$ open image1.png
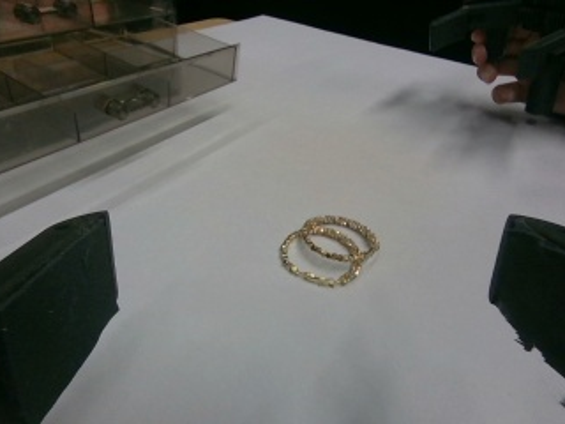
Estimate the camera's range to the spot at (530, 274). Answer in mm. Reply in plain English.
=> 78 millimetres, roughly.
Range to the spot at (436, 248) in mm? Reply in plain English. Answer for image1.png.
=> It's 232 millimetres away.
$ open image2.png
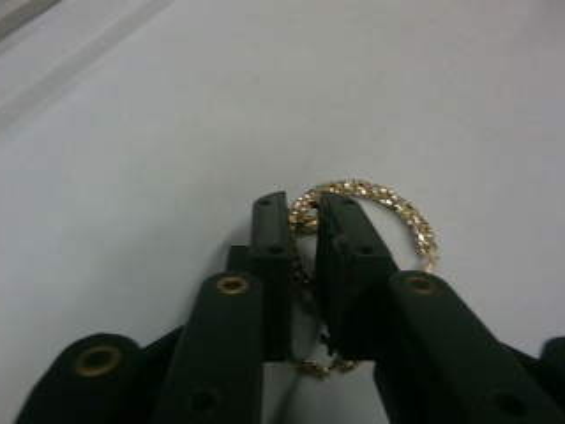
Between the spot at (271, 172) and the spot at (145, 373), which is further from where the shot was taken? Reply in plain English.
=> The spot at (271, 172).
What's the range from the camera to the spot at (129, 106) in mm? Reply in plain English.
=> About 137 millimetres.
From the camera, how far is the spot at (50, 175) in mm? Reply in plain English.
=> The depth is 122 millimetres.
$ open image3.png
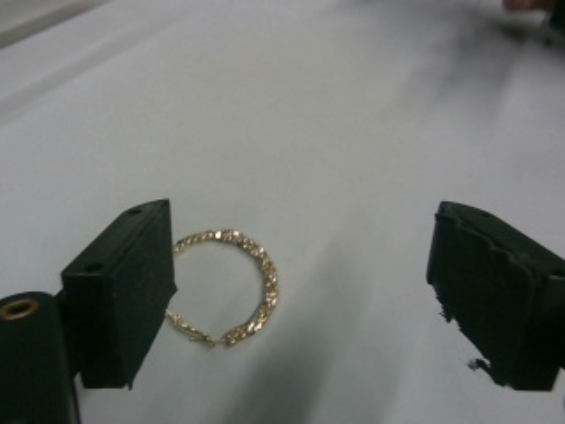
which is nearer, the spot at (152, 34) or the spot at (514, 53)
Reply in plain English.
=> That's the spot at (152, 34).
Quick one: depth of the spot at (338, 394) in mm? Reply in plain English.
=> Maybe 128 millimetres.
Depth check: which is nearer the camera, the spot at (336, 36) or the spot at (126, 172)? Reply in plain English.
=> That would be the spot at (126, 172).
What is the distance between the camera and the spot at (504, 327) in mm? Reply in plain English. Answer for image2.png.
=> Close to 108 millimetres.
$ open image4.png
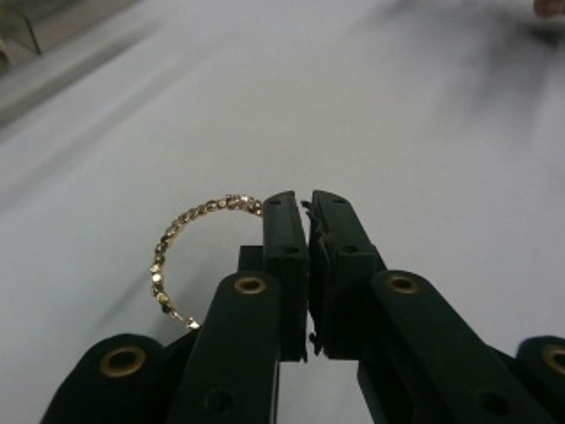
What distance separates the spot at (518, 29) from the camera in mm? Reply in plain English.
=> Somewhere near 305 millimetres.
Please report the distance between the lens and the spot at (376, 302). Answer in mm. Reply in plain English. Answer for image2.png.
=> Estimated at 76 millimetres.
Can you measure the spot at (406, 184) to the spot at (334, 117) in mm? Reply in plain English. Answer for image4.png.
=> Approximately 56 millimetres.
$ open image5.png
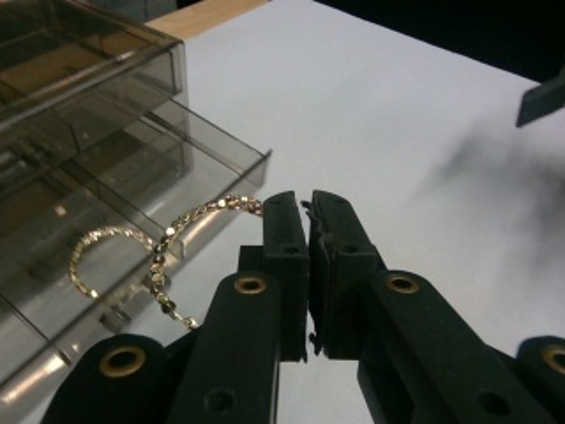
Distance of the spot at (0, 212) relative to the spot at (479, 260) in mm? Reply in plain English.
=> Estimated: 292 millimetres.
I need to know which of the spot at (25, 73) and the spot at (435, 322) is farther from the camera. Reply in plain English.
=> That would be the spot at (25, 73).
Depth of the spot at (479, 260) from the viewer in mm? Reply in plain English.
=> The spot at (479, 260) sits about 277 millimetres away.
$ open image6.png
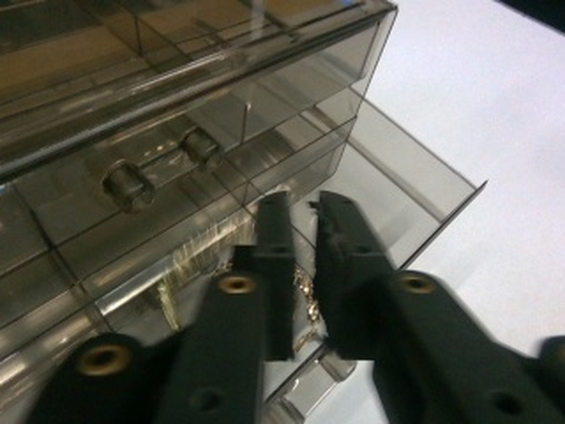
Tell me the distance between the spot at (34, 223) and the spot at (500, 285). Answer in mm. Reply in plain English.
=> 220 millimetres
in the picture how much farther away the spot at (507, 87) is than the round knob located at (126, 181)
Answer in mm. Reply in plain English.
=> Depth difference is 236 millimetres.
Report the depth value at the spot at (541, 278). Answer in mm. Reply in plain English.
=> 220 millimetres, roughly.
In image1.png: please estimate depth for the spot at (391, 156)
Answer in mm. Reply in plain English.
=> Roughly 316 millimetres from the viewpoint.
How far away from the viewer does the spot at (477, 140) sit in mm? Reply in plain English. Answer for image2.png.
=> Maybe 137 millimetres.
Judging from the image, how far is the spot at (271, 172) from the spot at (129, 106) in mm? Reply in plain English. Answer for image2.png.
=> About 58 millimetres apart.
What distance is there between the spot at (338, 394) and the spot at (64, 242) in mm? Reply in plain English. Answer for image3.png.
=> That's roughly 110 millimetres.
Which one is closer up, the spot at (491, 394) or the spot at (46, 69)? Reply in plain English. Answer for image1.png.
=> It's the spot at (491, 394).
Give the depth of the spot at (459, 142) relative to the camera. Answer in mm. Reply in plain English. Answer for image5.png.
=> Approximately 366 millimetres.
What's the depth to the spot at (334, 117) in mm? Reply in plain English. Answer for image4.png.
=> I'd say 218 millimetres.
